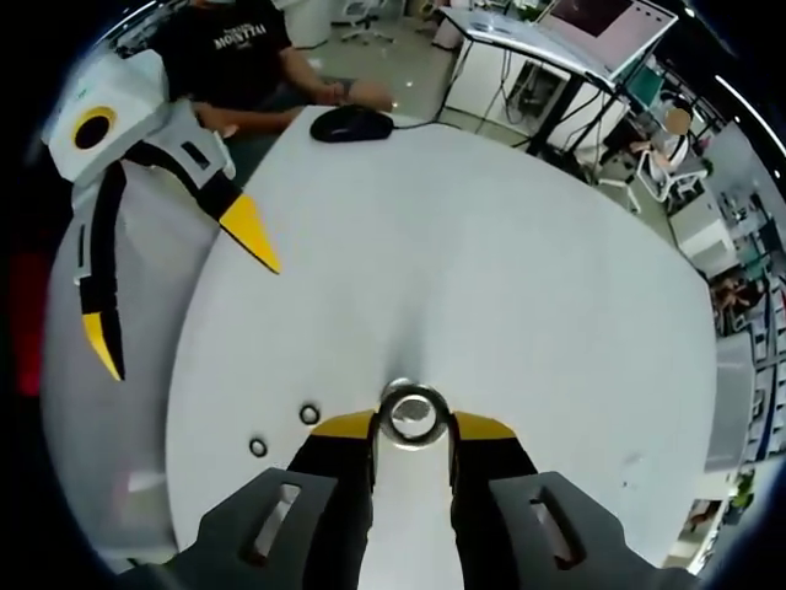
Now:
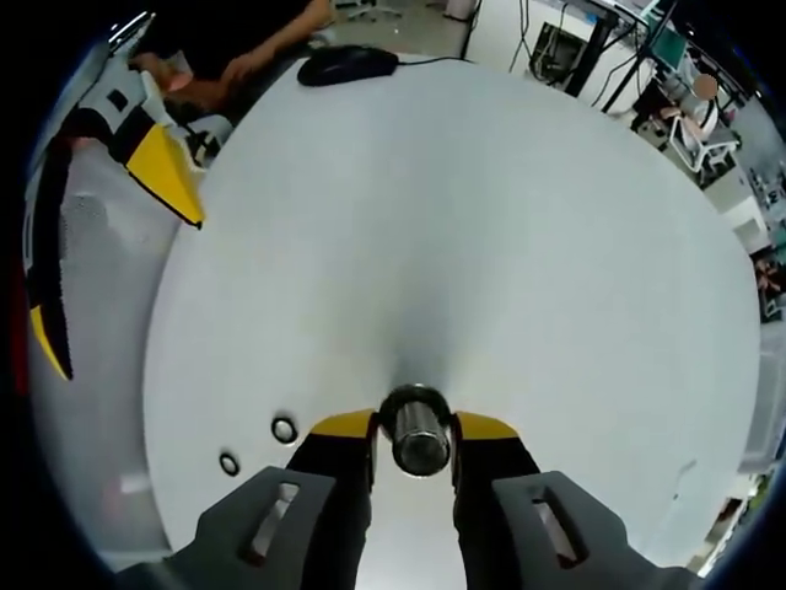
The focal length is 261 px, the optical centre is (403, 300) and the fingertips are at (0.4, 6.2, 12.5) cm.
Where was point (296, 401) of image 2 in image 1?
[316, 393]
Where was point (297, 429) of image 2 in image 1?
[318, 414]
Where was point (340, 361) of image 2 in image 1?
[352, 366]
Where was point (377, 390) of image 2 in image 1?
[380, 388]
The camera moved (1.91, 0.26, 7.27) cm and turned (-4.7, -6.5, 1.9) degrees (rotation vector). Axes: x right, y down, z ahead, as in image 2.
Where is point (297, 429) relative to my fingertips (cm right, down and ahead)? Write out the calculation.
Match in image 1: (318, 414)
Lens distortion: too large to triangulate
Estimated depth ≈ 13.2 cm
Right of the camera ≈ -6.2 cm
Down from the camera ≈ 7.6 cm
From the fingertips = (right, down, depth) − fingertips = (-6.2, 7.6, 13.2) − (0.4, 6.2, 12.5) = (-6.6, 1.4, 0.7) cm
Between the fingers? no
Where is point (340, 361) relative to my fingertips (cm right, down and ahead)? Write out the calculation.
Match in image 1: (352, 366)
Lens distortion: small
With the camera's turn undone = (352, 366) rotated by (4.7, 6.5, -1.9) degrees = (385, 344)
Disparity in x = 385 − 340 = 45 px
Pixels from centre = 385 − 403 = -18 px
Depth = (focal length × move right − pixels from centre × move ahead) / disparity = (261 × 1.91 − (-18) × 7.27) / 45 = (498.51 − (-130.86)) / 45 = 629.37 / 45 = 14.0 cm
Right of the camera ≈ -3.5 cm
Down from the camera ≈ 3.4 cm
From the fingertips = (right, down, depth) − fingertips = (-3.5, 3.4, 14.0) − (0.4, 6.2, 12.5) = (-3.9, -2.8, 1.5) cm
Between the fingers? no
